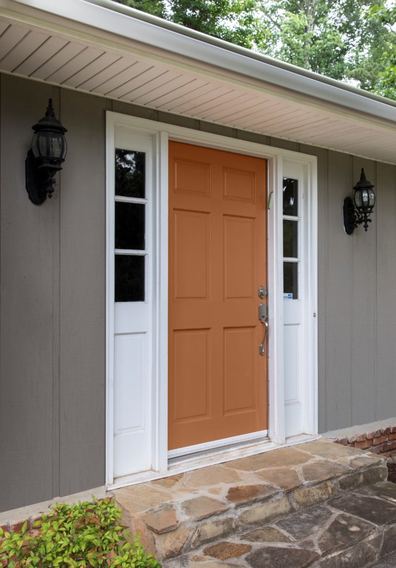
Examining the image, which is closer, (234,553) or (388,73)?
(234,553)

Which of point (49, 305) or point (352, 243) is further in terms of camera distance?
point (352, 243)

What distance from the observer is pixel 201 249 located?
321 cm

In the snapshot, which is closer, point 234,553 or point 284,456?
point 234,553

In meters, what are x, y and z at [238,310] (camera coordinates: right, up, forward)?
(0.27, -0.18, 3.37)

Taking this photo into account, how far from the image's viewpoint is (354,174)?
395 cm

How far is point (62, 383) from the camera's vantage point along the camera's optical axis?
2.54 meters

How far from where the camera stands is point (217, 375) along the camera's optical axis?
3.27 meters

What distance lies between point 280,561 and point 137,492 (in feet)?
2.60

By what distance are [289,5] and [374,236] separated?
17.0 meters

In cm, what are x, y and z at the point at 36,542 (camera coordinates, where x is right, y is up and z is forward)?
(-69, -110, 214)

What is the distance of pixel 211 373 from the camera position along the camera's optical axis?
3242mm

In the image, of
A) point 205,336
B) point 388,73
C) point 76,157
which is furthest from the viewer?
point 388,73

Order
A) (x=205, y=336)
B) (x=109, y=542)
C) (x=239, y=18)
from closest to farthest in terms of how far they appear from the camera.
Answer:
1. (x=109, y=542)
2. (x=205, y=336)
3. (x=239, y=18)

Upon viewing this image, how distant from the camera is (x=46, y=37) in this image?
2072 millimetres

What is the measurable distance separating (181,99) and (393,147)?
183cm

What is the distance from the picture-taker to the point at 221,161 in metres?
3.32

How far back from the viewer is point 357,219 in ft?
12.7

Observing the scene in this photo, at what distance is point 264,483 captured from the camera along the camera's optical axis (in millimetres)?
2775

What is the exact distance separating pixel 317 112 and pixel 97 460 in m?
2.31

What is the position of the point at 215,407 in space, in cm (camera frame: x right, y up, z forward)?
(11, -80, 326)

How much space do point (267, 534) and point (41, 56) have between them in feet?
8.19

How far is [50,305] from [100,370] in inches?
17.4
